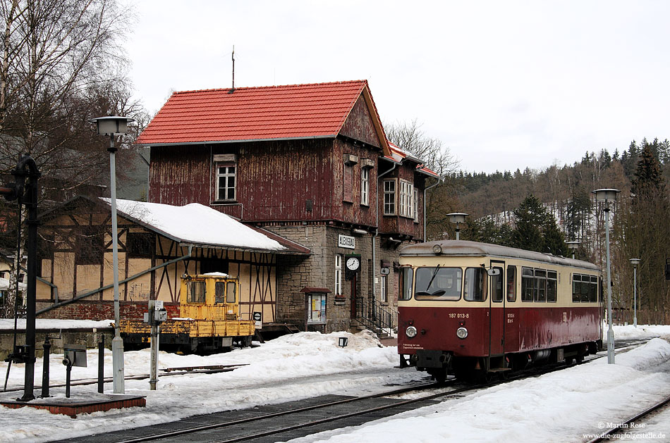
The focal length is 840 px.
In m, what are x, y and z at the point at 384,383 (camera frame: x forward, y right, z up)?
(19.14, 1.13, -3.70)

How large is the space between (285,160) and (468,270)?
15.3 m

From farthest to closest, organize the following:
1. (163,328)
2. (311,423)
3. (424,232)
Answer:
(424,232)
(163,328)
(311,423)

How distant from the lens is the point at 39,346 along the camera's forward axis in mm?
21453

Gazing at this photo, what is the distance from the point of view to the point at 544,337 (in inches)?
825

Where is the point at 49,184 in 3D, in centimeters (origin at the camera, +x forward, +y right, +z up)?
(2450, -832, 107)

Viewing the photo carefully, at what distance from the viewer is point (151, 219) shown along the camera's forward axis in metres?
25.2

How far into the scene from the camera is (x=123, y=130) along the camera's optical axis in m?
14.5

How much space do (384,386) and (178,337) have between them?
7488 mm

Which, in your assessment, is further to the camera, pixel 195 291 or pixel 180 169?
pixel 180 169

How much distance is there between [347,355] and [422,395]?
7652 millimetres

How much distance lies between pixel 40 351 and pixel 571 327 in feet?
46.9

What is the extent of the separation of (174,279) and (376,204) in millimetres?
11956

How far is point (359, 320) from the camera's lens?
34.0 metres

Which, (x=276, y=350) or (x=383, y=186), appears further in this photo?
(x=383, y=186)

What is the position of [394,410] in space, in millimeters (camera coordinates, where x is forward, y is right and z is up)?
(14320, 1016, -3236)

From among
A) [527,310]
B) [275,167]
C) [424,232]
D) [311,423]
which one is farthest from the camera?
[424,232]

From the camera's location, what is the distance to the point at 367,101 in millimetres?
34094

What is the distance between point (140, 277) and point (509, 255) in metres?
11.7

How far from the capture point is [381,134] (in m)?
35.2

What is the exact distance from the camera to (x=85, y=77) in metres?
25.1

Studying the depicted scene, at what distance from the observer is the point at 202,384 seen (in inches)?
688
